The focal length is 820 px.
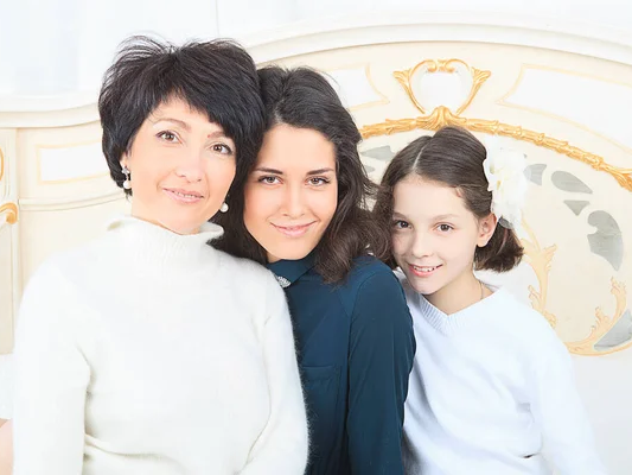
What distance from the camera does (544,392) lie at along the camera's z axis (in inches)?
58.3

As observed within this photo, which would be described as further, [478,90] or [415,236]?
[478,90]

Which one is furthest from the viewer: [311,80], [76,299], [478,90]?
[478,90]

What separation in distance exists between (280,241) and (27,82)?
4.52ft

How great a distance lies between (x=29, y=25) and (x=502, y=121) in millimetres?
1408

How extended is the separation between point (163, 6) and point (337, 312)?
134 centimetres

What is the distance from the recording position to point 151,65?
1.26 metres

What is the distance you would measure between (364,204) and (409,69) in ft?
2.46

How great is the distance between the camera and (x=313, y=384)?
141cm

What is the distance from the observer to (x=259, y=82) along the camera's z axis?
1.36m

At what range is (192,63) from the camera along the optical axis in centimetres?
125

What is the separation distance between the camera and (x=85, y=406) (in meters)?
1.17

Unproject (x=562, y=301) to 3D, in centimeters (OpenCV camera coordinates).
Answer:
(65, 17, 217)

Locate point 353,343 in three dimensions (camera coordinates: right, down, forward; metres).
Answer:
(0.06, 0.18, 1.37)

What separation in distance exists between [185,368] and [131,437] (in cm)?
12

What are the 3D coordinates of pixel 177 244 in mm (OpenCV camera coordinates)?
(-214, 10, 1260)

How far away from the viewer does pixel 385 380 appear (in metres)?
1.36

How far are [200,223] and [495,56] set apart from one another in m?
1.15

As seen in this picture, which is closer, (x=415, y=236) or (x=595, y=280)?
(x=415, y=236)

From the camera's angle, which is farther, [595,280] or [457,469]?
[595,280]

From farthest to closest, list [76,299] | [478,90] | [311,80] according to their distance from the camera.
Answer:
[478,90] → [311,80] → [76,299]

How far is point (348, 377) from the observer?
1.40 metres

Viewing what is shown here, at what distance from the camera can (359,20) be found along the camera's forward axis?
84.1 inches
